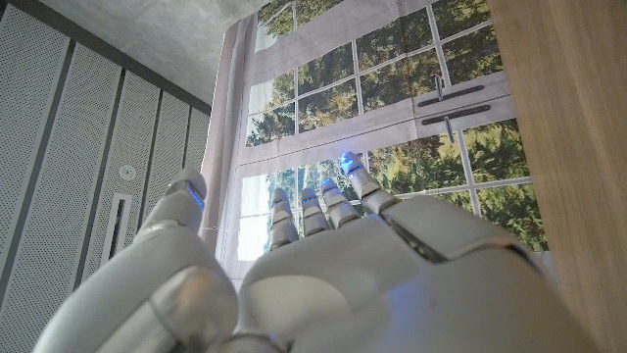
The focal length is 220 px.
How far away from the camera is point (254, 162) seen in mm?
700

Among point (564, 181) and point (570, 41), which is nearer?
point (570, 41)

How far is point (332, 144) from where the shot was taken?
0.589 m

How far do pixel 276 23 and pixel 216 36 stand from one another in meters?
0.448

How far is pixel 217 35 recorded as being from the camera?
1090 millimetres

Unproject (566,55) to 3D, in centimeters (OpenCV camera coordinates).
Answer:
(32.2, -14.5, 27.4)

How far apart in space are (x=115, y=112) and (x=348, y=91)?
1.226 meters

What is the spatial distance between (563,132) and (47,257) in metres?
1.518

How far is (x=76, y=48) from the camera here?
3.413 feet

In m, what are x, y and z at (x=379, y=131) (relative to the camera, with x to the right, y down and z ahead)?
(0.174, -0.112, 0.537)

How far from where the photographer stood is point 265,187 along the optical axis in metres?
0.653

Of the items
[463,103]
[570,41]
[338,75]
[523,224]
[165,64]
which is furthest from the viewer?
[165,64]

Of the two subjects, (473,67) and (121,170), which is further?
(121,170)

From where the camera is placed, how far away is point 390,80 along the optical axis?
55.6cm

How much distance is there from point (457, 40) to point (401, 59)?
0.390ft

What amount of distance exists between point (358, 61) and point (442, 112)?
0.873 feet

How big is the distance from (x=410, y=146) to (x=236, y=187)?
514 millimetres

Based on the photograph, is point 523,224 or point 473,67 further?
point 473,67

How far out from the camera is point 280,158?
2.150 ft

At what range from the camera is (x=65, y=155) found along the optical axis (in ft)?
3.128

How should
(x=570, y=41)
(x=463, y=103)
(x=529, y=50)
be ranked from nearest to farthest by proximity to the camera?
1. (x=570, y=41)
2. (x=529, y=50)
3. (x=463, y=103)

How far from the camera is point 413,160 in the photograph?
1.601 ft

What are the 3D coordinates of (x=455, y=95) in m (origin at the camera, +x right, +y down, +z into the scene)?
(0.319, -0.172, 0.477)
